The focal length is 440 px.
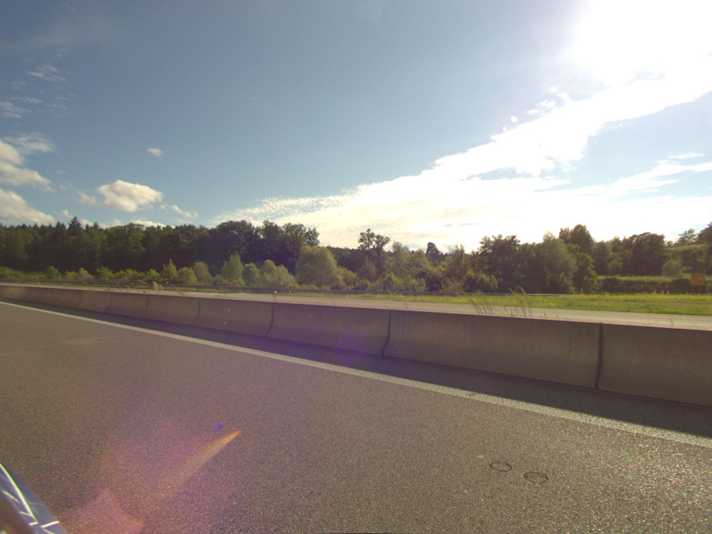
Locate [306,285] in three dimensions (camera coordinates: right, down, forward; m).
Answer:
(-7.27, 2.72, 66.47)

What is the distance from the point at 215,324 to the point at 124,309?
6.55 meters

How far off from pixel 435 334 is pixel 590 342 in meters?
2.38

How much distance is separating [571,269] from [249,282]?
1868 inches

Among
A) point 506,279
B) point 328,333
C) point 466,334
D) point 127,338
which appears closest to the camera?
point 466,334

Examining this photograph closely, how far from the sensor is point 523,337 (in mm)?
6282

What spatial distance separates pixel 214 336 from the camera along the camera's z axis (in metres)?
11.1

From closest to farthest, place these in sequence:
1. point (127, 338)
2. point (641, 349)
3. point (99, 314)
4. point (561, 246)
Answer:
point (641, 349) < point (127, 338) < point (99, 314) < point (561, 246)

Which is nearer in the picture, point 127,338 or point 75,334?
point 127,338

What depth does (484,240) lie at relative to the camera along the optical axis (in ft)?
208

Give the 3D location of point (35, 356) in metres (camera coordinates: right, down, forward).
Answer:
(-6.16, 1.67, 8.69)

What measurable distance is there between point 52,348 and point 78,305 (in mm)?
11945

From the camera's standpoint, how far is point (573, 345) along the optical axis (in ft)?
19.1

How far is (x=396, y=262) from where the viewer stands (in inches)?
2757

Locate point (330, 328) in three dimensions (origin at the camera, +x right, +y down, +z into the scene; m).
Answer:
(-0.50, 1.20, 9.00)

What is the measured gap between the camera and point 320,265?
66001 millimetres

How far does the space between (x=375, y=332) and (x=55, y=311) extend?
18.8 meters

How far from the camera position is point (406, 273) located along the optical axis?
64.2 meters

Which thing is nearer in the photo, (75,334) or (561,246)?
(75,334)

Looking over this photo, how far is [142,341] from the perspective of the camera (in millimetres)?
10566

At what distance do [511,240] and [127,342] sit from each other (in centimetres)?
5923

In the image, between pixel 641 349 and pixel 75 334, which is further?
pixel 75 334

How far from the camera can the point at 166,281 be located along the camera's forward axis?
7007cm
